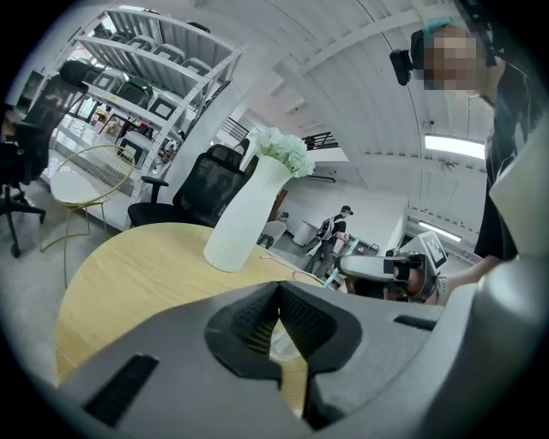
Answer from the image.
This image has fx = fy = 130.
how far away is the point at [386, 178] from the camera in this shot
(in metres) That's 2.481 metres.
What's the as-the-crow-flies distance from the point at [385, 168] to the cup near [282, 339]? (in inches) 133.4 inches or so.
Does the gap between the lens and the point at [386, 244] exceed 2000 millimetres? yes
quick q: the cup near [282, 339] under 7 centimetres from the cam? no
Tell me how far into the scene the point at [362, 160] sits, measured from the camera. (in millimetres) Looks like 2336 millimetres.
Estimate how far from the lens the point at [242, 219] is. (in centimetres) It's roughly 23.6 centimetres from the lens.
